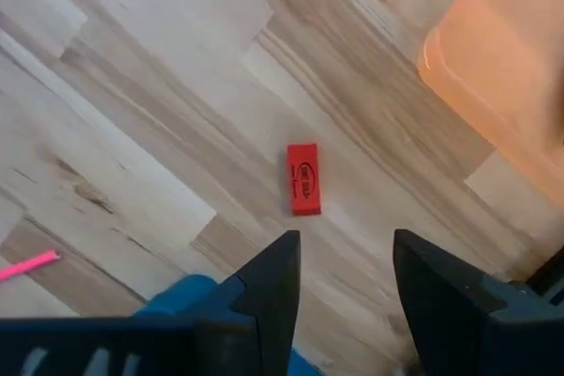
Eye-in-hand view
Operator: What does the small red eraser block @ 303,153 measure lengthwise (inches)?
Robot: Roughly 1.9 inches at its longest.
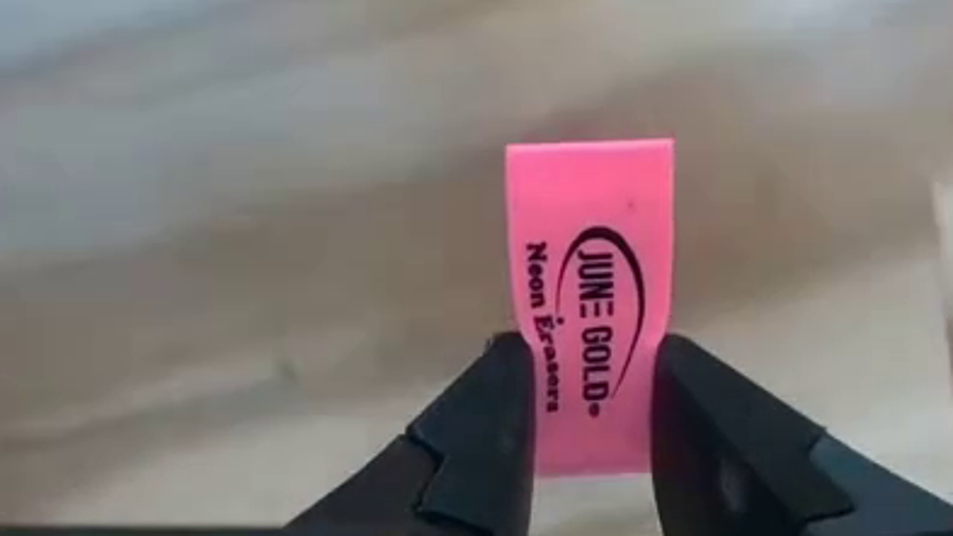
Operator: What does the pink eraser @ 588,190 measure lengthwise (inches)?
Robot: Roughly 1.7 inches at its longest.
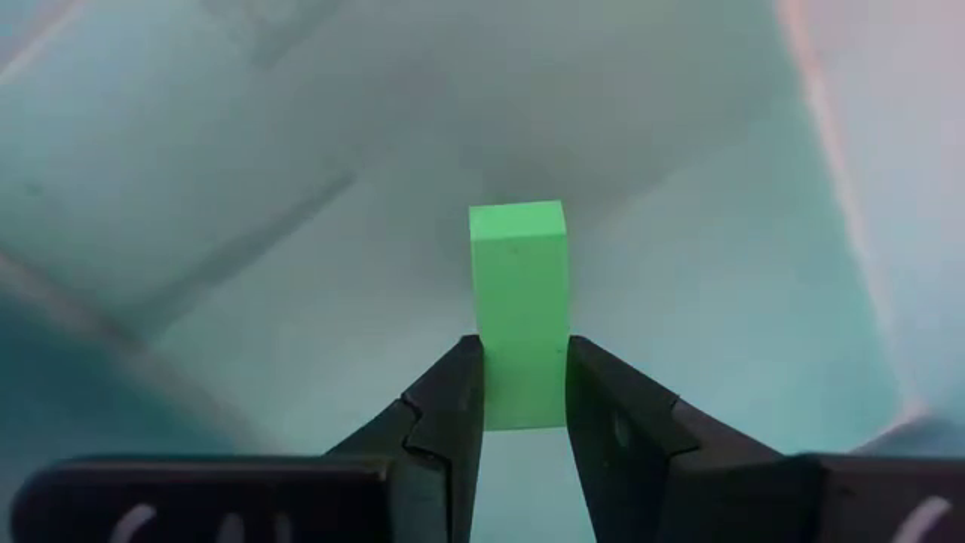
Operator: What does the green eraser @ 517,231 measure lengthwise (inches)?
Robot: Roughly 1.9 inches at its longest.
